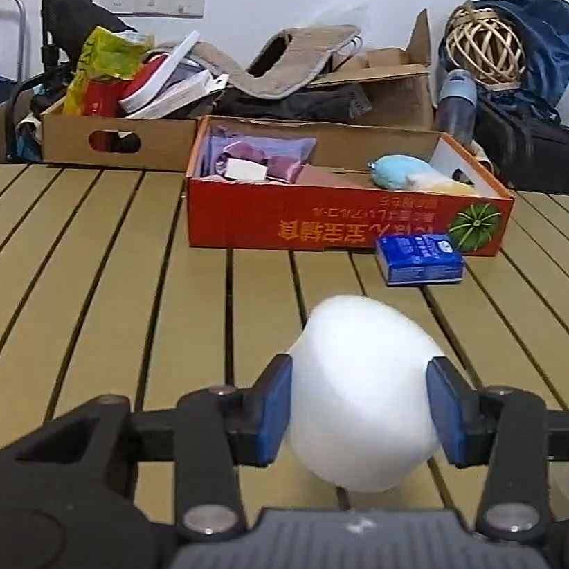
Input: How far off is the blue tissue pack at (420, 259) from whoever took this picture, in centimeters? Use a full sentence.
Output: The blue tissue pack at (420, 259) sits 47.8 cm from the camera.
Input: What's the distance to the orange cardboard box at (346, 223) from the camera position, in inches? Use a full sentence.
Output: The camera sees the orange cardboard box at (346, 223) at a depth of 19.6 in.
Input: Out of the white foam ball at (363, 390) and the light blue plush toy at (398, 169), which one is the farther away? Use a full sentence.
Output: Depth comparison of the white foam ball at (363, 390) and the light blue plush toy at (398, 169): the farther is the light blue plush toy.
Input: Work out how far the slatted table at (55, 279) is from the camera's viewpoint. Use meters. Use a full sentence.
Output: In this image, the depth of the slatted table at (55, 279) is roughly 0.396 m.
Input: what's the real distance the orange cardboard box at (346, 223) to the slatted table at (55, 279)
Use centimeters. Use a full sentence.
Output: The estimated distance from the slatted table at (55, 279) to the orange cardboard box at (346, 223) is 27.7 cm.
